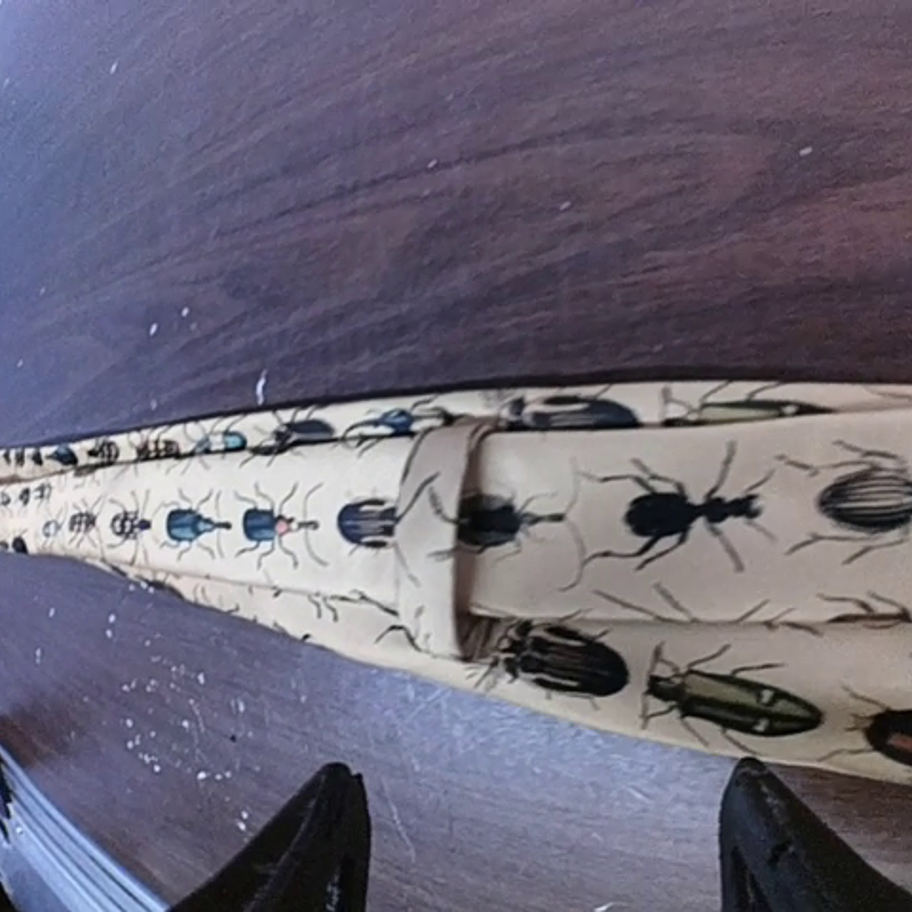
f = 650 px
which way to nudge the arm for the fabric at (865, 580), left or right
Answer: right
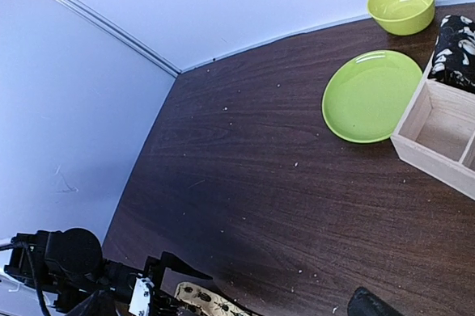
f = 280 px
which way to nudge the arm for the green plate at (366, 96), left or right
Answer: right
